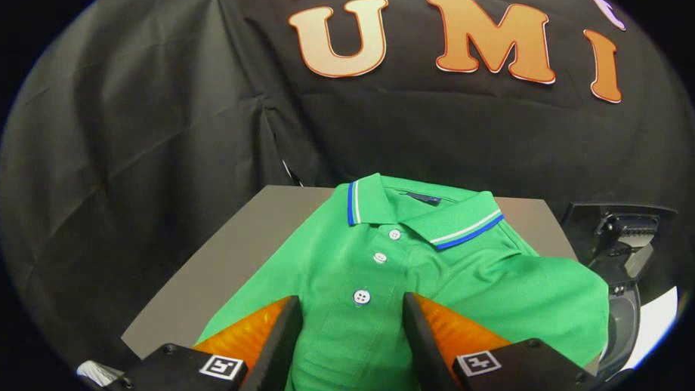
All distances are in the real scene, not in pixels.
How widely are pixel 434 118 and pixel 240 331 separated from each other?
0.774 m

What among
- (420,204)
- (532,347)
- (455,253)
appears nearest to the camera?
(532,347)

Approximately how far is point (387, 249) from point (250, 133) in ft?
2.680

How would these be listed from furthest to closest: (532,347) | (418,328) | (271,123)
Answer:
(271,123) → (418,328) → (532,347)

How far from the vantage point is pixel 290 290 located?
15.9cm

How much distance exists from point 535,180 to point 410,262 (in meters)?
0.761

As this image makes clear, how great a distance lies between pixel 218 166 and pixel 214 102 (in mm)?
256

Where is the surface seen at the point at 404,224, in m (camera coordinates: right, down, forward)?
(0.049, 0.029, 0.210)

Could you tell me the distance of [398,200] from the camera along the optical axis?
0.247 m

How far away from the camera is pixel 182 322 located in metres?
0.156

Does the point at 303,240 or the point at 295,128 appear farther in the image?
the point at 295,128

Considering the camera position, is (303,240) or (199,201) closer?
(303,240)

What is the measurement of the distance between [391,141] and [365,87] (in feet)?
0.751

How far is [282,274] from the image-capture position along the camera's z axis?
0.572 ft

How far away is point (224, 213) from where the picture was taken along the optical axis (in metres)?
0.795

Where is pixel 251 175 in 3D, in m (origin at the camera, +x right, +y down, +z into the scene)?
(-0.357, -0.088, 0.876)

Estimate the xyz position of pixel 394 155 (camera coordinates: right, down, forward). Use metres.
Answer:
(0.163, -0.162, 0.839)

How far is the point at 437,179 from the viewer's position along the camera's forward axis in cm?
82.4

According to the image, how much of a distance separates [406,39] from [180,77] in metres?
0.706

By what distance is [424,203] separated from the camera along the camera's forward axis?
0.785ft

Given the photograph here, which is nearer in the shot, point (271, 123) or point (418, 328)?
point (418, 328)

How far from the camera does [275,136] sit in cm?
92.7

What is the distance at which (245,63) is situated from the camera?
743mm
